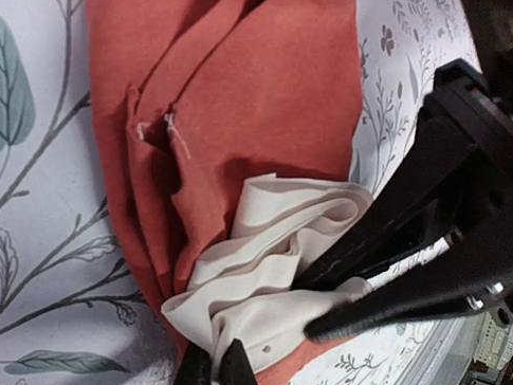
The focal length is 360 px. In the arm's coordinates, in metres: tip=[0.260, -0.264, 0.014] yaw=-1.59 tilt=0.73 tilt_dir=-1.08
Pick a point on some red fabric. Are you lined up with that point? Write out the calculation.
Red fabric: pixel (225, 70)
Going straight down, the gripper lands at: (190, 335)
Offset right in the picture ≈ 0.003 m
Offset up in the picture ≈ 0.077 m
Picture right, in the arm's axes = (cos(yaw), sin(yaw)) = (cos(-1.59), sin(-1.59)) = (-0.019, -1.000)
Picture up, in the arm's axes = (-sin(yaw), cos(yaw)) = (1.000, -0.019)
Move = offset right * picture right + offset up * picture up = 0.003 * (-0.019, -1.000) + 0.077 * (1.000, -0.019) = (0.077, -0.004) m
New position = tip + move = (0.260, -0.264) + (0.077, -0.004) = (0.337, -0.268) m
Length of the move = sqrt(0.077^2 + (-0.004)^2) = 0.077 m
Lined up (within 0.02 m)? 0.077 >= 0.02, so no
